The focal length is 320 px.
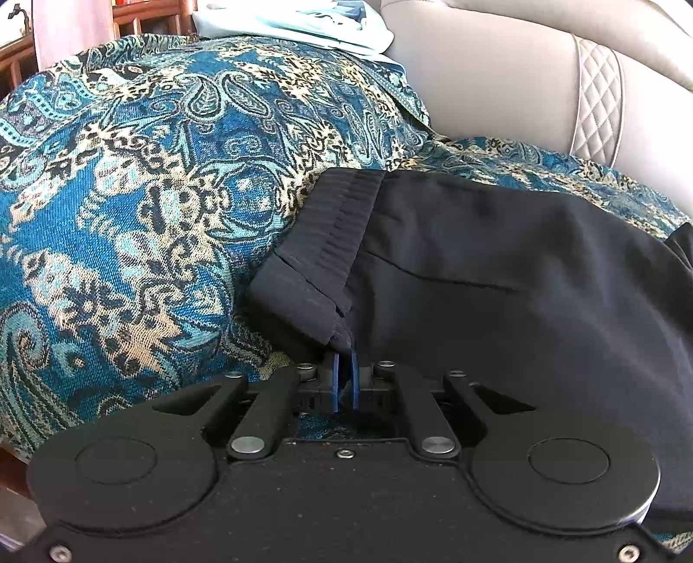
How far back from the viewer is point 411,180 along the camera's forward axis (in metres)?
0.21

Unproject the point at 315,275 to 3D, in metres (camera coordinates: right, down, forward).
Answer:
(-0.016, 0.002, 0.178)

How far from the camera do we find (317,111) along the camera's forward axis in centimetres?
26.7

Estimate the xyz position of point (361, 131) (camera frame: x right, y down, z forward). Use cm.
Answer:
(1.6, -14.6, 31.3)

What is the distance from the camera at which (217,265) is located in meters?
0.15

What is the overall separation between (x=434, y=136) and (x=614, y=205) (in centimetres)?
28.3

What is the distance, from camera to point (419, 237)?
194 mm

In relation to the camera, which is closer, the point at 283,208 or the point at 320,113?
the point at 283,208

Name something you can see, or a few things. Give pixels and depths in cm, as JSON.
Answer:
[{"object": "elastic waistband", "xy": [341, 216], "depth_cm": 20.5}]

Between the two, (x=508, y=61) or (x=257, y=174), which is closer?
(x=257, y=174)

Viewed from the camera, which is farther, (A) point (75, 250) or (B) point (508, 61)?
(B) point (508, 61)

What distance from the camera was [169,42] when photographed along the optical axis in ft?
0.91

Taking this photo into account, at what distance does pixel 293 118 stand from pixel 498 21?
428 mm

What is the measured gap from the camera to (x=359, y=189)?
21.7cm

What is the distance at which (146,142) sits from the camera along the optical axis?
0.15 meters

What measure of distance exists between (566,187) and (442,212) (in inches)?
9.45

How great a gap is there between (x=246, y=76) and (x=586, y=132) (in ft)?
1.58

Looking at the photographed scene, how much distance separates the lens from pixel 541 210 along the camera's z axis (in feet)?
0.62
